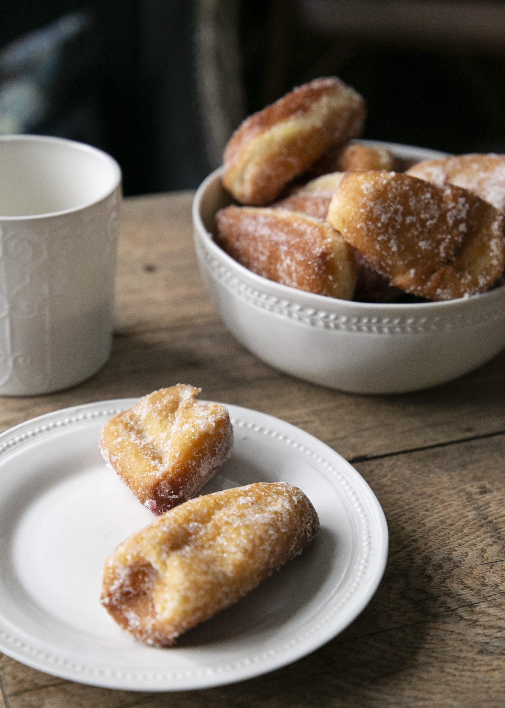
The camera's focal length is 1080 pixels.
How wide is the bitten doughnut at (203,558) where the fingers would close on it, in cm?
Approx. 4.4 cm.
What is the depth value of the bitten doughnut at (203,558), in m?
Approx. 0.424 m.
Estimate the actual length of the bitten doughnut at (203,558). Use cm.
Approx. 9.0 cm.
